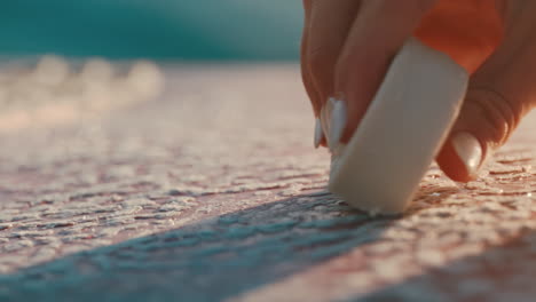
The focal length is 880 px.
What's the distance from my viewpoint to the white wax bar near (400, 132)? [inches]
10.1 inches.
